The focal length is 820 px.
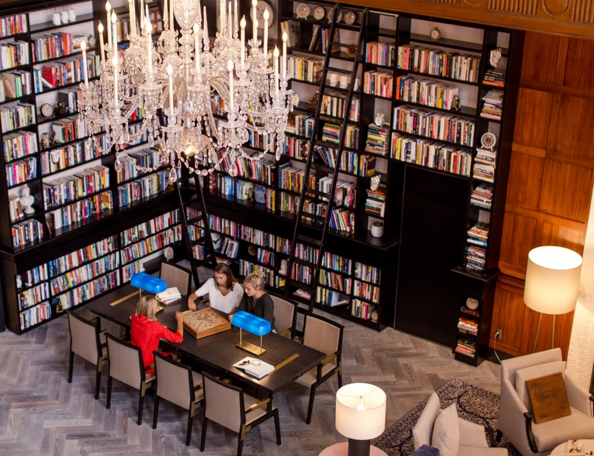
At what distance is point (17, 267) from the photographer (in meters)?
8.95

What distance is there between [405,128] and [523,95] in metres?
1.27

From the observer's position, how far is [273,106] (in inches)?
220

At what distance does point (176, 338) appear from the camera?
7762 millimetres

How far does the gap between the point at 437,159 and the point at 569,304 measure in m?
1.98

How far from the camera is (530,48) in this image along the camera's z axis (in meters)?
7.94

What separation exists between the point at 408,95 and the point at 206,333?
321 cm

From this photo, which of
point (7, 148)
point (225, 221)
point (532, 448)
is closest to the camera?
point (532, 448)

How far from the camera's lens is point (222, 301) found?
28.4ft

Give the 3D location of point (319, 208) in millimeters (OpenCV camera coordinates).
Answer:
(259, -227, 9664)

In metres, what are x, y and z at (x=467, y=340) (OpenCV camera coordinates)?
(1.87, 1.24, 9.05)

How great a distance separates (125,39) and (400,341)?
4733 millimetres

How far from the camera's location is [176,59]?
5.43 m

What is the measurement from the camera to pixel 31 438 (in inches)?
301

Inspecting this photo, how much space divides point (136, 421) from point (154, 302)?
1180 mm

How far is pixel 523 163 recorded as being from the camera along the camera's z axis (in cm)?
834

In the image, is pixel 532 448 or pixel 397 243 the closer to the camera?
pixel 532 448

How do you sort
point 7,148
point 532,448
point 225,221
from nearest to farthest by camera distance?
point 532,448 → point 7,148 → point 225,221

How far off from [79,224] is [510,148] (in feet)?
16.1

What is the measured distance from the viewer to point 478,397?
8.41 metres

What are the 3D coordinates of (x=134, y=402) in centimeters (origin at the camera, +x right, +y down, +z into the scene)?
(-162, 174, 821)

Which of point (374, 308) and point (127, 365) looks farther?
point (374, 308)
